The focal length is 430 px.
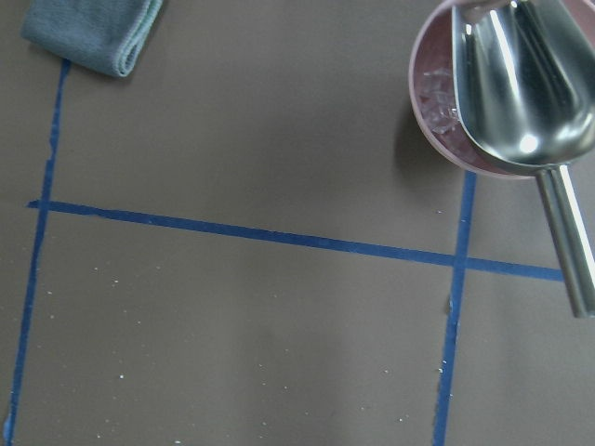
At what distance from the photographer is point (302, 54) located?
40.0 centimetres

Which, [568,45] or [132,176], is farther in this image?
[132,176]

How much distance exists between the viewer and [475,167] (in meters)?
0.315

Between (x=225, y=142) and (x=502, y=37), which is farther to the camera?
(x=225, y=142)

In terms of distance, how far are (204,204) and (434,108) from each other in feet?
0.721

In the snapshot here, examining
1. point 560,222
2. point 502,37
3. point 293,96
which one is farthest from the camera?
point 293,96

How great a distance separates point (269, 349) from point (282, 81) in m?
0.249

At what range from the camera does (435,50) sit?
333 millimetres

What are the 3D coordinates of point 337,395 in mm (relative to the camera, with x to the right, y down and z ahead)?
(34, 155, 382)

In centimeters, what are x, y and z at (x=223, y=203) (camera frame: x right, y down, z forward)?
(-7.1, -1.7, 40.4)

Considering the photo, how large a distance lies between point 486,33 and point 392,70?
0.108 metres

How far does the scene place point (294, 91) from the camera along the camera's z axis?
1.312ft

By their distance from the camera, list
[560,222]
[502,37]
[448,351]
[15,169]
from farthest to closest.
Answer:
[15,169] > [448,351] > [502,37] > [560,222]

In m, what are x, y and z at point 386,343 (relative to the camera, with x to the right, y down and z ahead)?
(0.077, 0.107, 0.378)

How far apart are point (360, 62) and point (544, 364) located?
30.7cm

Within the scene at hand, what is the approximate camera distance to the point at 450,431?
1.205 ft

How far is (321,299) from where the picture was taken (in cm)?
38.7

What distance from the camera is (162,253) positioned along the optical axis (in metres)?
0.410

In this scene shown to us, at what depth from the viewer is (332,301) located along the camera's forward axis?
386 mm

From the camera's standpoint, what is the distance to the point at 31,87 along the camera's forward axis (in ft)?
1.432

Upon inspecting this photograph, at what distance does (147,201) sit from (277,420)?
0.238 metres

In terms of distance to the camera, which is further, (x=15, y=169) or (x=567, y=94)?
(x=15, y=169)

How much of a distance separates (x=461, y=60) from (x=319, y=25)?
15.9cm
